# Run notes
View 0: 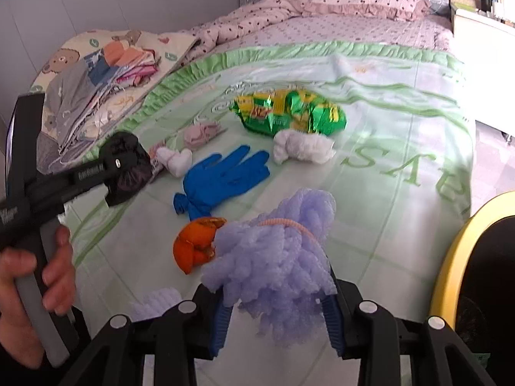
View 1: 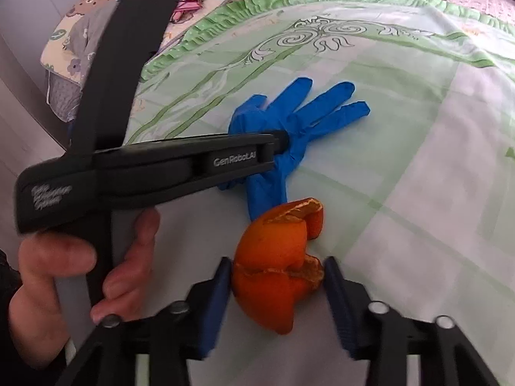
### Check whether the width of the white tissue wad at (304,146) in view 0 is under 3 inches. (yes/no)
Yes

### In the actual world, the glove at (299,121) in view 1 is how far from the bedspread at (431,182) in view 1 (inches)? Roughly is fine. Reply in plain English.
The 3D distance between the glove at (299,121) in view 1 and the bedspread at (431,182) in view 1 comes to 4 inches.

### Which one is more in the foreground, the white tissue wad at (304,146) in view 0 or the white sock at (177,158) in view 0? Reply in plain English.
Of the white tissue wad at (304,146) in view 0 and the white sock at (177,158) in view 0, the camera is closer to the white tissue wad.

